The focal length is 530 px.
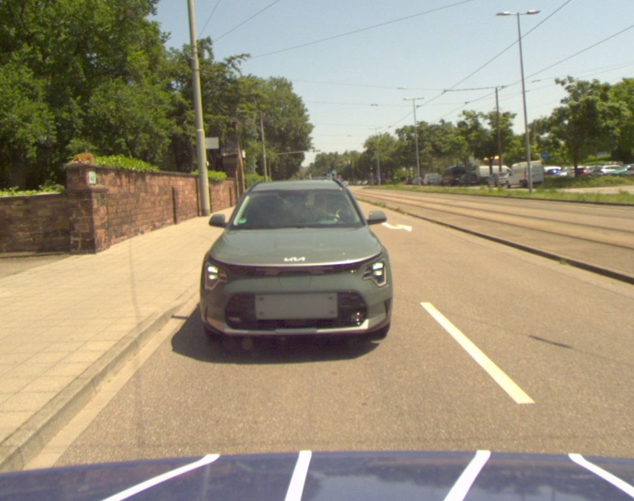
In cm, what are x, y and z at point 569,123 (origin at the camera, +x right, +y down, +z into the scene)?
(1990, -1006, 4100)

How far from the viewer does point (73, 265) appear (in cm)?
1141

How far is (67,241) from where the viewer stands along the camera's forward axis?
40.4 feet

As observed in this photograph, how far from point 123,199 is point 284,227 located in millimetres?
8300

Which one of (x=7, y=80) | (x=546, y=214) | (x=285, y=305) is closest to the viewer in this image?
(x=285, y=305)

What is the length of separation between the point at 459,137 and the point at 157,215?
53372 millimetres

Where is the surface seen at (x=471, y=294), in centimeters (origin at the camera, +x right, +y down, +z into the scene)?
(217, 59, 757)

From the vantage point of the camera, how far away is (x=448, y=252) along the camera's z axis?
1187 cm

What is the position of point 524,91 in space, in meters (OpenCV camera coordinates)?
(11.31, -8.69, 28.09)

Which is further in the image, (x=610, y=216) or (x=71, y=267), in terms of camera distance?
(x=610, y=216)

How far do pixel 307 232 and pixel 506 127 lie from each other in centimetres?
5885

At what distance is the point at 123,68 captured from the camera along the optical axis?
34.0m

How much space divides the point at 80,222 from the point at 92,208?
0.39m

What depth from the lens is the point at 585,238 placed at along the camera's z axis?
40.5 feet

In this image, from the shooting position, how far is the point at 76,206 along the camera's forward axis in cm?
1178

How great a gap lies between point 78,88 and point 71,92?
7.21ft

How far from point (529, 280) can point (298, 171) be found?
70.7m

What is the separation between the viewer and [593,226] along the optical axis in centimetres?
1425

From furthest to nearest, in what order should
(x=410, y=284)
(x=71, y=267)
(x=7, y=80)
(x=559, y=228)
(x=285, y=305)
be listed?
(x=7, y=80)
(x=559, y=228)
(x=71, y=267)
(x=410, y=284)
(x=285, y=305)

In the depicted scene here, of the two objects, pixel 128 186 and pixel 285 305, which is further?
pixel 128 186

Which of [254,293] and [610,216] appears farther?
[610,216]

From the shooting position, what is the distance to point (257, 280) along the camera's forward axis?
4453 mm

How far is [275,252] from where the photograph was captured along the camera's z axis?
16.6 feet
